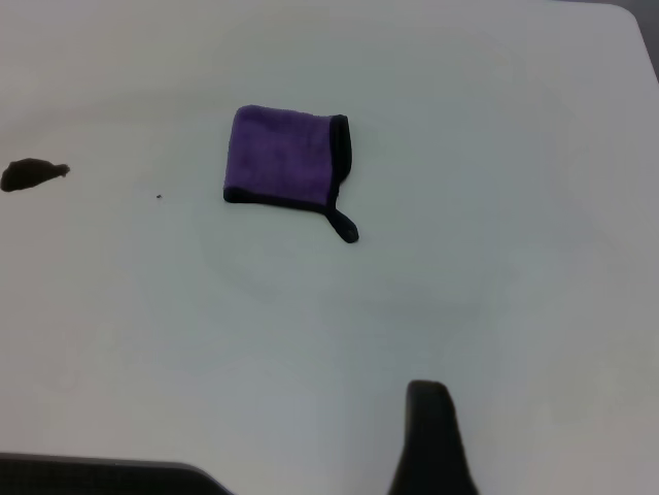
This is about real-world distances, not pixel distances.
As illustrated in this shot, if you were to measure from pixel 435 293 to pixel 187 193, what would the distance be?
0.828ft

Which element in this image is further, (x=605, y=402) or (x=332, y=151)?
(x=332, y=151)

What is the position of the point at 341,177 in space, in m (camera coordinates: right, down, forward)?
(0.017, -0.073, 0.612)

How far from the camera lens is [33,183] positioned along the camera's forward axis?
607mm

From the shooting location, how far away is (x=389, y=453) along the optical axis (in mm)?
470

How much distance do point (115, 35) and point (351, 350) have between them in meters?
0.473

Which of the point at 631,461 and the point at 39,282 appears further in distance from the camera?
the point at 39,282

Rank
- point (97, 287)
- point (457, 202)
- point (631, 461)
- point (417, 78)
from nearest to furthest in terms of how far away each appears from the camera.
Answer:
1. point (631, 461)
2. point (97, 287)
3. point (457, 202)
4. point (417, 78)

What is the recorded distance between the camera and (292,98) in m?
0.676

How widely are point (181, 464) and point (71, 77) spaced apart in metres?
0.446

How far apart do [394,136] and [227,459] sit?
1.176 feet

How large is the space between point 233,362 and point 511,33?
1.667 ft

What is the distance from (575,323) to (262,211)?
293 mm

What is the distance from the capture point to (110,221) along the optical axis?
584 mm

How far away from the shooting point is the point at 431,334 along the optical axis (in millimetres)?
524

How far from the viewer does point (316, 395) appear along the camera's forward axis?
494 millimetres

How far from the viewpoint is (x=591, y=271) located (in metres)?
0.560

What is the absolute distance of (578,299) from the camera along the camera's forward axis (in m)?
0.544

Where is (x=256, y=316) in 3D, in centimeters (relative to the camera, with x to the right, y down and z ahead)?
(-5.7, 5.4, 53.1)

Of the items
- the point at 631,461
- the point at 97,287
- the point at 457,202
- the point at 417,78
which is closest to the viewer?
the point at 631,461

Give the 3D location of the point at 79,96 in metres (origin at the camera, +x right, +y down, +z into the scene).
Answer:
(-0.260, -0.167, 0.673)

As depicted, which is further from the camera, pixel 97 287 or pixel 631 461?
pixel 97 287

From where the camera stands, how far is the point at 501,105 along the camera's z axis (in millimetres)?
673
